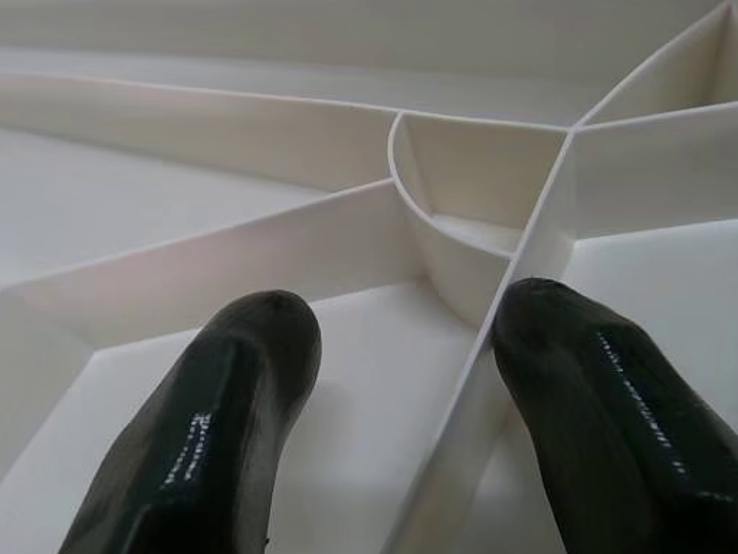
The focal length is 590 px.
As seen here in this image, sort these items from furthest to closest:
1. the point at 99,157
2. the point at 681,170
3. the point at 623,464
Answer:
the point at 99,157, the point at 681,170, the point at 623,464

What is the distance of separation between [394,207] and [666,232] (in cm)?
5.5

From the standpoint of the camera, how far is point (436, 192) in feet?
0.438

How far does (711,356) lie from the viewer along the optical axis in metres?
0.103

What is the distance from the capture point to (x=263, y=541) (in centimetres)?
7.5

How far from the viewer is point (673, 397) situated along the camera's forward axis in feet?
0.210

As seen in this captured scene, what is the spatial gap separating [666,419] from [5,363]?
14.2 centimetres

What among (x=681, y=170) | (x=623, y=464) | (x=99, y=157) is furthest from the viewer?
(x=99, y=157)

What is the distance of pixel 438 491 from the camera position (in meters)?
0.091

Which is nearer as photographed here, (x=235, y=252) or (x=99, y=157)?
(x=235, y=252)

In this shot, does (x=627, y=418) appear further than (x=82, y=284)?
No

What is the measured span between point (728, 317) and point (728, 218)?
0.90 inches

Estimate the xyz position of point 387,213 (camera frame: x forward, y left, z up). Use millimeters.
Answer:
(125, -4, 13)

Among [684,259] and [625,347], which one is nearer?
[625,347]

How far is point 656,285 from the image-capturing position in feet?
0.379

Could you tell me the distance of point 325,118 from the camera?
0.147 m

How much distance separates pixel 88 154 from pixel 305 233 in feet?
0.390

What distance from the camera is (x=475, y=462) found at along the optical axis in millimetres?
101

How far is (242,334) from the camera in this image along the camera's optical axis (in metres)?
0.075

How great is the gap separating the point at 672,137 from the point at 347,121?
2.80 inches

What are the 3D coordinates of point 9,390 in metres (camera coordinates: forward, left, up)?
(0.140, 0.088, -0.028)

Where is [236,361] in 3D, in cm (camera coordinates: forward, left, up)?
(6.9, 1.6, -1.0)

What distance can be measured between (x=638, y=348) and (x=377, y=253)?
0.216ft
